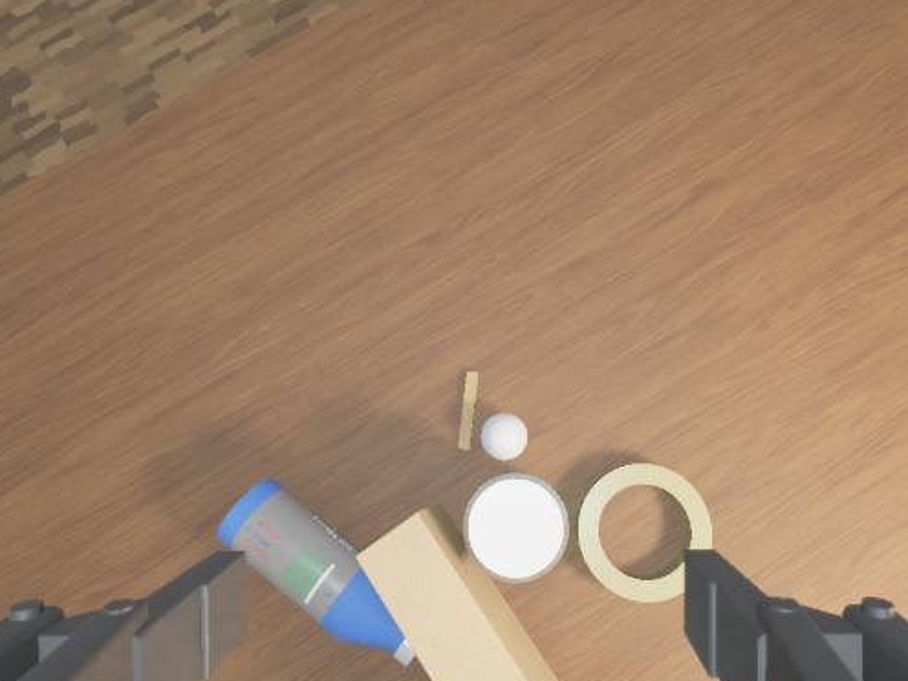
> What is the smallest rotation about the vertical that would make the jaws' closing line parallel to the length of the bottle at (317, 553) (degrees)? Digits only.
37
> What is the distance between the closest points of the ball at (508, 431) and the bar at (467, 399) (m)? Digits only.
0.013
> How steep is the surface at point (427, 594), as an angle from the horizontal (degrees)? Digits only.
0
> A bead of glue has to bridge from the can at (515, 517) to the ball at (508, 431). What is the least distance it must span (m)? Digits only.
0.011
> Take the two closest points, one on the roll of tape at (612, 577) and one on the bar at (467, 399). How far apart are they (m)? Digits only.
0.106
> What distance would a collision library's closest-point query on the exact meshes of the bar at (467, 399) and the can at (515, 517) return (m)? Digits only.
0.033
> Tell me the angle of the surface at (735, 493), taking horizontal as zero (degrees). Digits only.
0
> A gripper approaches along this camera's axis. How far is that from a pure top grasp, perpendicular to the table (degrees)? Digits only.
13
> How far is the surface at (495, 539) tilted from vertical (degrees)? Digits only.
90
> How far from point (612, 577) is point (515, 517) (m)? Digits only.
0.127
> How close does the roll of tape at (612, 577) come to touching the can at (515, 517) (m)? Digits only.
0.014
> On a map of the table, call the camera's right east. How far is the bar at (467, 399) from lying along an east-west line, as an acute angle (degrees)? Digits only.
83
